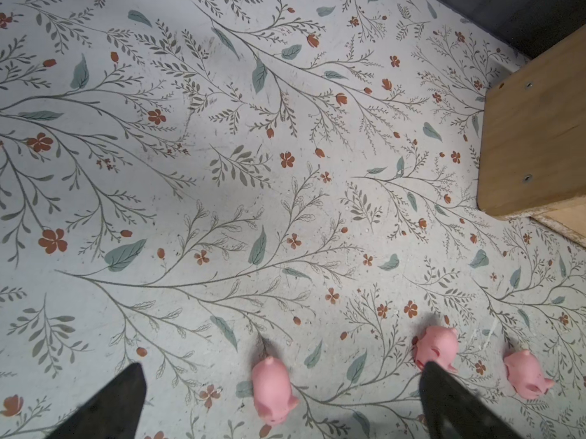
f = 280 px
Planning a pinch grasp on the pink pig at (274, 400): how wide is it? 29 mm
Give me the range from the camera to the figurine at (436, 347). 266 mm
Find the depth of the pink pig at (274, 400). 212 mm
